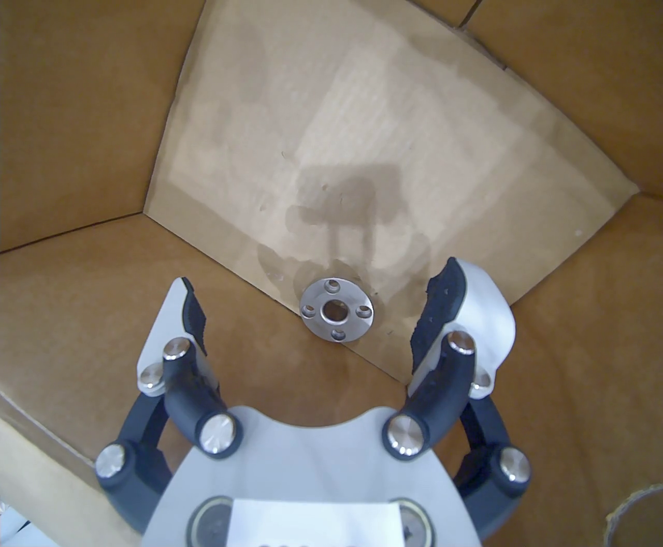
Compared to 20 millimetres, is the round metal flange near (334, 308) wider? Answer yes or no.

Yes.

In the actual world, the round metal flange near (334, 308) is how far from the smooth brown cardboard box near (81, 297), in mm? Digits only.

165

